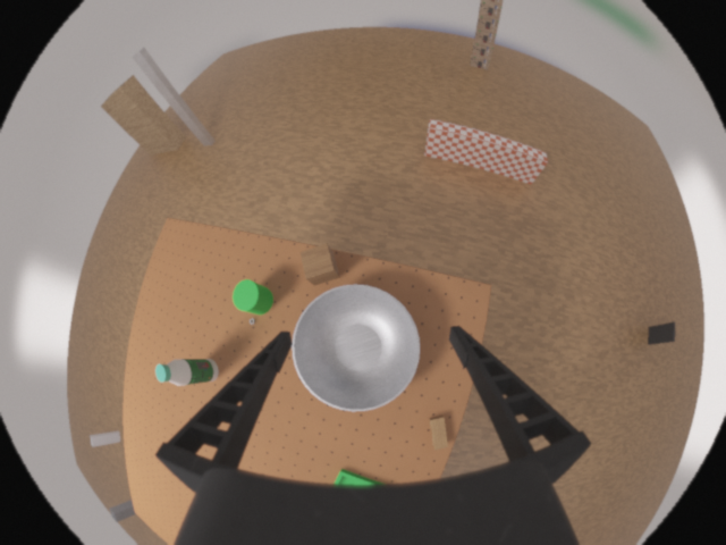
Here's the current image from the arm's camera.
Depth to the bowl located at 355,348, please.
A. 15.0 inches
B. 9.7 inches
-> A
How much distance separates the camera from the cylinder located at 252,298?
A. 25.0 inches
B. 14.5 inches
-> B
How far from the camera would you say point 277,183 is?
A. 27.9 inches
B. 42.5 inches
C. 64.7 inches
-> C
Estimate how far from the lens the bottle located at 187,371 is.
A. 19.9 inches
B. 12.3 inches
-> B
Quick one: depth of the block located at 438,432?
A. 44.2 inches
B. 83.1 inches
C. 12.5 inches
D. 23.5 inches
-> C
